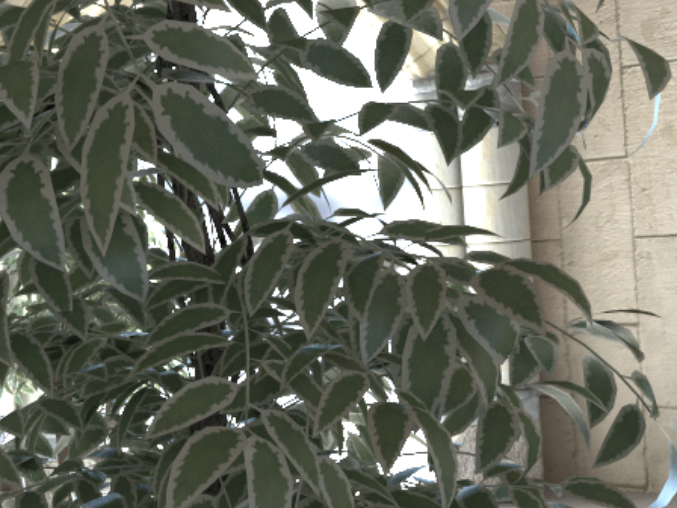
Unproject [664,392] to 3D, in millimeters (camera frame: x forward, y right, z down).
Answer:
(5427, 1289, 552)

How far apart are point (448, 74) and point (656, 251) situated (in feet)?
14.4

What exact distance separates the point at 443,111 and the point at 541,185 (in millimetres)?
90

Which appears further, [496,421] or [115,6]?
[115,6]

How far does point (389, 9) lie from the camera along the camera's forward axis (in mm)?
1054

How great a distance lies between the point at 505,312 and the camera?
73 centimetres

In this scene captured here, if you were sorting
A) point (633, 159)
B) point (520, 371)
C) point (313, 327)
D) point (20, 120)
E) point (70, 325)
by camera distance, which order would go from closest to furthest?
point (20, 120)
point (313, 327)
point (70, 325)
point (520, 371)
point (633, 159)

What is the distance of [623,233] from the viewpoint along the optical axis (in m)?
5.48

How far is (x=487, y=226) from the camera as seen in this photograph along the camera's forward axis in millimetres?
5436

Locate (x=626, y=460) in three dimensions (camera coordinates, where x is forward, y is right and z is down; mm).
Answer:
(5539, 1168, 842)

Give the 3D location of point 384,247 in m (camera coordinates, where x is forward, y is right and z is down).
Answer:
(1.20, 0.04, -0.01)

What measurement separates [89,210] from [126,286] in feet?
0.19

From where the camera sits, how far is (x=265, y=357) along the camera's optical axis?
0.84 meters

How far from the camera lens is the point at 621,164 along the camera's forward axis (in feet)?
18.0

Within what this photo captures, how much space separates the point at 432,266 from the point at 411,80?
478 centimetres

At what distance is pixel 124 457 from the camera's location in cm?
103

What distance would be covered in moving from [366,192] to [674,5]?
2.35 metres

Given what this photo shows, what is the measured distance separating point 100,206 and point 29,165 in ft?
0.16

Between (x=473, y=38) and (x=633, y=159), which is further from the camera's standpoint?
(x=633, y=159)

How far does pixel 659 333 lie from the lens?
5.42m

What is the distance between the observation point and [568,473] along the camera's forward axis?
5.69 meters

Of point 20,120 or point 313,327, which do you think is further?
point 313,327

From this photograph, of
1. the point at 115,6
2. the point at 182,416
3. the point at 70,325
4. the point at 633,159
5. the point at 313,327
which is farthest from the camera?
the point at 633,159
